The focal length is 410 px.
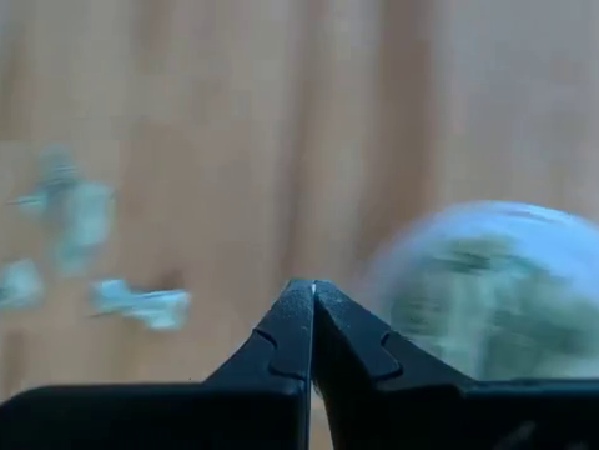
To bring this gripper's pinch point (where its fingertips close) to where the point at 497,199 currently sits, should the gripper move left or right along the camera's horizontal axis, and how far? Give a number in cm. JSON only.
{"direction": "right", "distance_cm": 10.5}

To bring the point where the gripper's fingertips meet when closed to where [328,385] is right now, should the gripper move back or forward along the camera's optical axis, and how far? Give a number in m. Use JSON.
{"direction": "back", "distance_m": 0.026}

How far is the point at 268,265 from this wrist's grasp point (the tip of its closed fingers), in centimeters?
13.3

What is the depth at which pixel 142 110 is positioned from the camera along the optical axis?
25.3cm

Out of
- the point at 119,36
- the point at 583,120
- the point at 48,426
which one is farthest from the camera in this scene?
the point at 119,36

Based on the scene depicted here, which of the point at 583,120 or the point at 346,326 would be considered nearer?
the point at 346,326

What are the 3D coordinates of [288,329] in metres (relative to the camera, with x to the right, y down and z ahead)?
(-0.002, 0.020, 0.076)

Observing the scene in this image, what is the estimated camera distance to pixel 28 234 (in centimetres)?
25.6

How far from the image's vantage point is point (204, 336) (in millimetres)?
242

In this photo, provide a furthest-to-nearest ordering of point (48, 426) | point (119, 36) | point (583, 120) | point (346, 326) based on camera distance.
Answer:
point (119, 36) > point (583, 120) > point (346, 326) > point (48, 426)

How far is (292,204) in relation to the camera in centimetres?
24.1

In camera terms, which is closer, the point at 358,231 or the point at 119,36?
the point at 358,231

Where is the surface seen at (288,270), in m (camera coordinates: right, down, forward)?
(-0.007, 0.027, 0.239)

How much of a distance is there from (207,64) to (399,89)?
0.119 metres

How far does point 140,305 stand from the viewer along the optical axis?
24.2 centimetres

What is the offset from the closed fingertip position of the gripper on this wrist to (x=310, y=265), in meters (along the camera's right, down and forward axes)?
(0.002, 0.005, 0.129)

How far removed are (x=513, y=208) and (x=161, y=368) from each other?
0.739 feet

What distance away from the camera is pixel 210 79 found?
0.250m

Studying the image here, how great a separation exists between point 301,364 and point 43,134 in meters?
0.272

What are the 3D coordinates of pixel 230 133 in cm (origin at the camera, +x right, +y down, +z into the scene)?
(-4.3, -5.6, 24.7)

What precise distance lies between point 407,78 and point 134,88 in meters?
0.170

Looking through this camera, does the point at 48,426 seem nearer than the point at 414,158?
Yes

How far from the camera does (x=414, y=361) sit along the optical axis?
0.064m

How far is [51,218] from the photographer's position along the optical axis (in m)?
0.254

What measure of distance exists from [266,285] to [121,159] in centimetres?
12.3

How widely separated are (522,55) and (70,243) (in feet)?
0.965

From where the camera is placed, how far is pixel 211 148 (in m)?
0.248
